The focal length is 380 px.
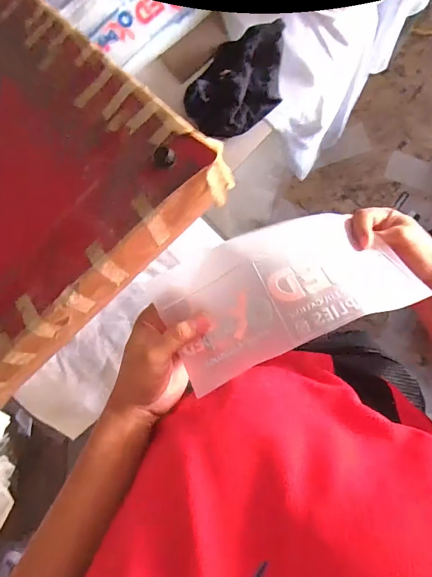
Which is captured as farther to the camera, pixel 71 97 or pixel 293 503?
pixel 71 97

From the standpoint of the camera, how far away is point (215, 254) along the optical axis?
1.162ft

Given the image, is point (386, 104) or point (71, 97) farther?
point (386, 104)

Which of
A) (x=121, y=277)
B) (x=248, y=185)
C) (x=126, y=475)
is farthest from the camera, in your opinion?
(x=248, y=185)

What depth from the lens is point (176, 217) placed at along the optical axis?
26.7 cm

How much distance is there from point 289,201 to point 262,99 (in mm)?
820

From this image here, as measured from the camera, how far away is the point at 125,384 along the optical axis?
0.358 meters

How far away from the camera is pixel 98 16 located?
61.4 cm

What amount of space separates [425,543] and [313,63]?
2.251ft

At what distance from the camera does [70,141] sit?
0.300 metres

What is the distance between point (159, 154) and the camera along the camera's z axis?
263mm

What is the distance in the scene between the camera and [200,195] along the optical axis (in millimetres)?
265

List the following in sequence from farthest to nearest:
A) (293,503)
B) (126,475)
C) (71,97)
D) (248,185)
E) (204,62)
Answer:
(248,185) > (204,62) > (126,475) > (71,97) > (293,503)

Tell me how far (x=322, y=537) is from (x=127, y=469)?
22.7cm

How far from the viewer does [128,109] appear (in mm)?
289

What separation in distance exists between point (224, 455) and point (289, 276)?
0.502 ft

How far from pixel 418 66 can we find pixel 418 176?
1.298 ft

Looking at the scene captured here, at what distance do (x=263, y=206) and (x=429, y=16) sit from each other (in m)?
0.882

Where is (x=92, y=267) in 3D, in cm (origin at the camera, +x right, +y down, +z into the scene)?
(-8.4, -1.4, 25.7)

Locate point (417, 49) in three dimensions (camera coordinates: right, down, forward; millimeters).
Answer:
(718, -850, 1340)

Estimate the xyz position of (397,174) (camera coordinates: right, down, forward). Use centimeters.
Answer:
(66.5, -41.6, 137.6)

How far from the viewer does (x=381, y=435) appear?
26.3cm

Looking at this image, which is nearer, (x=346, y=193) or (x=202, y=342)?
(x=202, y=342)
